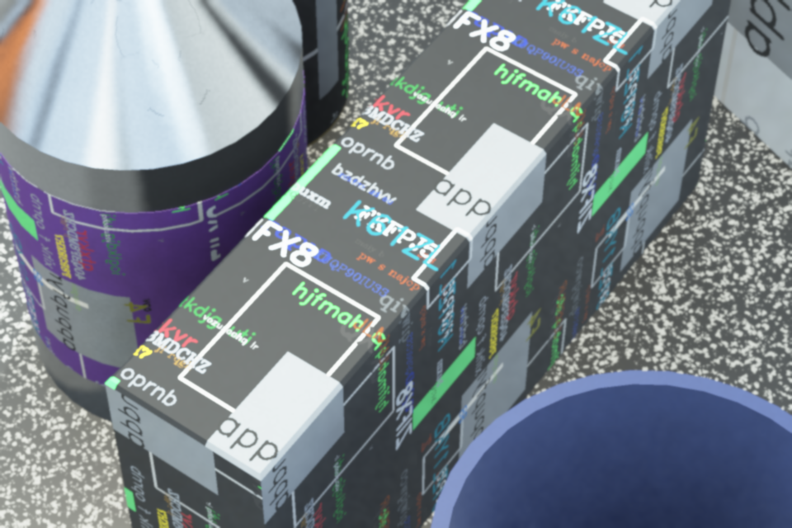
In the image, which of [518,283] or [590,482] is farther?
[518,283]

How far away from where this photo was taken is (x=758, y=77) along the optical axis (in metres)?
0.538

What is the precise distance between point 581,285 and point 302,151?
78mm

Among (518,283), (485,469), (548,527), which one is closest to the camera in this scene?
(485,469)

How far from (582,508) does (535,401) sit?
0.036 m

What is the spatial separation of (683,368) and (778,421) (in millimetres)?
123

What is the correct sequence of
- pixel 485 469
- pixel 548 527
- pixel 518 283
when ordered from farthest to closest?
pixel 518 283
pixel 548 527
pixel 485 469

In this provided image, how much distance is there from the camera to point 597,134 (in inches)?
17.89

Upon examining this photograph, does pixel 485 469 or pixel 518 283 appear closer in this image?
pixel 485 469

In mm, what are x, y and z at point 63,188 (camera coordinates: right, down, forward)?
(-66, -15, 433)

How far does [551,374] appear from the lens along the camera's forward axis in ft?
1.668

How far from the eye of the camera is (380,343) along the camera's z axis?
40.5cm

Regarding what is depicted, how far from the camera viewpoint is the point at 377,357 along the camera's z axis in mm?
407

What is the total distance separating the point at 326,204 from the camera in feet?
1.390

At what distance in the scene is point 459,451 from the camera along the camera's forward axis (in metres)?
0.479

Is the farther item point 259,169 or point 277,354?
point 259,169

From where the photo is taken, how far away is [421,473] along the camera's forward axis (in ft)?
1.522

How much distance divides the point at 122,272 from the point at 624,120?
0.365 feet

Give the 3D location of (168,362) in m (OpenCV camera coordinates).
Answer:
(-0.042, 0.018, 0.401)

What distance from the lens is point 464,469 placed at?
381mm

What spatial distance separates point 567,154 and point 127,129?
0.295ft

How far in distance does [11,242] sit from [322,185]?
0.433ft

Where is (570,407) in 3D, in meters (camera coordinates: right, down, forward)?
(0.032, 0.026, 0.393)
